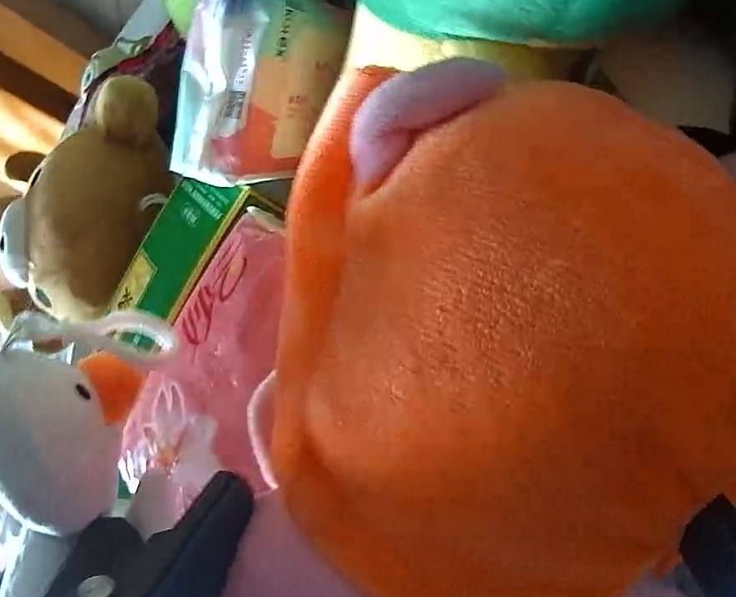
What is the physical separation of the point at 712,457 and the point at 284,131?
0.162 metres

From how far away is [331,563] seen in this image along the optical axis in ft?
0.310

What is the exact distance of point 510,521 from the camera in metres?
0.079

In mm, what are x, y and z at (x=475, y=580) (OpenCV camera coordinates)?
(18, 51, 83)

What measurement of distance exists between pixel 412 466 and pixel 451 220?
0.141 ft

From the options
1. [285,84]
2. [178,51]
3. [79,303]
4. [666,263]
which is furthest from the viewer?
[178,51]

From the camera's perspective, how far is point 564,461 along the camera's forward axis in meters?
0.075

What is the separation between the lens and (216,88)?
16.6cm

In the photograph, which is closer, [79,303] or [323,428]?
[323,428]

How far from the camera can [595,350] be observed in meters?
0.072

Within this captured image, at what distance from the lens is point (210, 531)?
0.306ft

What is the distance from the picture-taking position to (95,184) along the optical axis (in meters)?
0.255

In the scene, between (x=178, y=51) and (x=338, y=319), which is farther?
(x=178, y=51)

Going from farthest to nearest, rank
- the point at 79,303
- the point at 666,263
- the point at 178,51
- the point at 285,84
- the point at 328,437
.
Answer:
the point at 178,51
the point at 79,303
the point at 285,84
the point at 328,437
the point at 666,263

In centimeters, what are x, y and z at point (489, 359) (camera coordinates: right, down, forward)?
(1.9, 0.9, 7.9)

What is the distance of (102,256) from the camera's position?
0.834 ft

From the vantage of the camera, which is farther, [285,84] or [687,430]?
[285,84]

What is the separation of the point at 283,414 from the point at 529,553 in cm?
5.7

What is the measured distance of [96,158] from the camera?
25.6cm

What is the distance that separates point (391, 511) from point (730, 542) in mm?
64

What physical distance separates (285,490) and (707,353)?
8.4cm

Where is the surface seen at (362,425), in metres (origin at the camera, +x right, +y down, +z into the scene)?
(-0.001, 0.023, 0.092)
